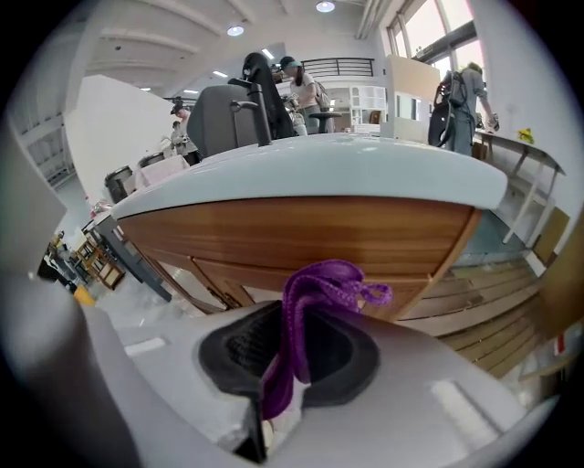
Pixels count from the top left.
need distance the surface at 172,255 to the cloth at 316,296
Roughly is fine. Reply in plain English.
Around 227 millimetres, point to point.
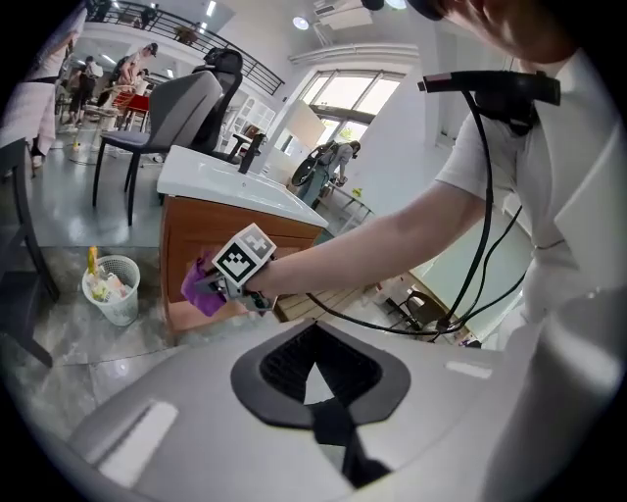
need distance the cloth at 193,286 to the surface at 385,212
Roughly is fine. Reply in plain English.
Around 2891 millimetres, point to point.
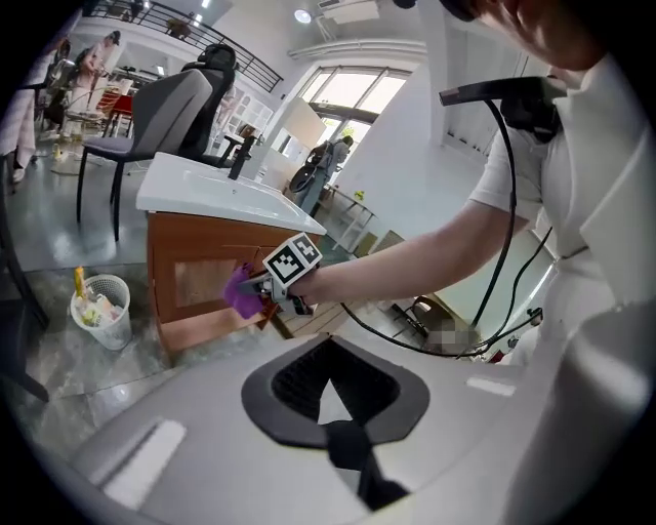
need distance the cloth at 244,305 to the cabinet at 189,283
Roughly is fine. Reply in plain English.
Around 188 millimetres, point to point.
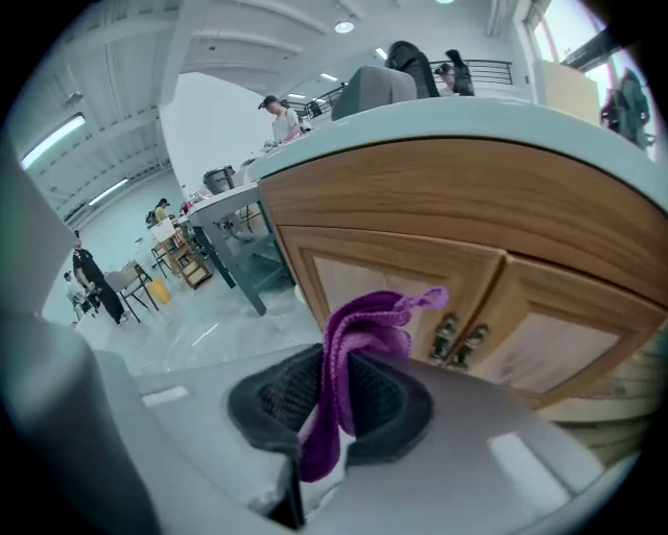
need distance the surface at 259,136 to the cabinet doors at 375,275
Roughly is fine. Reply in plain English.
Around 4391 millimetres, point to point.
